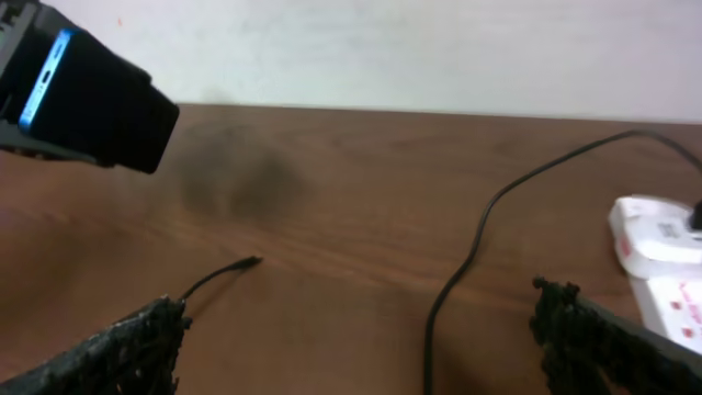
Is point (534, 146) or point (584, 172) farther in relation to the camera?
point (534, 146)

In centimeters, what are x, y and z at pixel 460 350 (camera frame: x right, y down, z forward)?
(8.8, 12.1, 27.7)

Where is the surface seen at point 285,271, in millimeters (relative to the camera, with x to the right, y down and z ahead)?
(-63, 77, 363)

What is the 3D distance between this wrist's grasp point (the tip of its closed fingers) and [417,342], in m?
0.22

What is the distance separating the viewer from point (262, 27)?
57.4cm

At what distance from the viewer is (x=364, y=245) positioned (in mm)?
374

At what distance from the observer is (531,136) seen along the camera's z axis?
475 mm

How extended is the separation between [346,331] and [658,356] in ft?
0.87

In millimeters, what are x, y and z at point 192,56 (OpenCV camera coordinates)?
(-288, -259, 656)

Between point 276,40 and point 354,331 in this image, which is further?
point 276,40

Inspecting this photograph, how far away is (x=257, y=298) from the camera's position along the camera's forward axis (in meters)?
0.34

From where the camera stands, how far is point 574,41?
45.7 cm

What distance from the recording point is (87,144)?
0.25 m

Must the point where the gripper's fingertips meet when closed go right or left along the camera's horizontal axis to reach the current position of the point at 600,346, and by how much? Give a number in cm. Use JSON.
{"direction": "right", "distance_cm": 5.1}

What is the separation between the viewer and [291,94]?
25.18 inches

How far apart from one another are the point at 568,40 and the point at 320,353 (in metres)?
0.48

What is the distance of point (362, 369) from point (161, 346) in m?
0.22

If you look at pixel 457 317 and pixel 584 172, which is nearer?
pixel 457 317

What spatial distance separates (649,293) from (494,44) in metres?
0.36

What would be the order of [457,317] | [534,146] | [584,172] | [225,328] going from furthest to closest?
[534,146], [584,172], [225,328], [457,317]

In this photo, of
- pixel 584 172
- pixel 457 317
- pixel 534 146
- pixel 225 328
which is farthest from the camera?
pixel 534 146

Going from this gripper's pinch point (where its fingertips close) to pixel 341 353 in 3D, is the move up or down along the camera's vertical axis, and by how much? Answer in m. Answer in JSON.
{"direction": "down", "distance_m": 0.094}

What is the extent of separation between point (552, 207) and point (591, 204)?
0.04 metres

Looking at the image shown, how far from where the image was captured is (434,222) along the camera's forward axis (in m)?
0.38

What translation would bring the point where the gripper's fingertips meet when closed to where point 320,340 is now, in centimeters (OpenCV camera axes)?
(-2.3, 8.8, 20.6)

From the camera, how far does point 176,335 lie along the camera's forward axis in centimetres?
9.3

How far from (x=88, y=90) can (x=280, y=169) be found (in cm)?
27.8
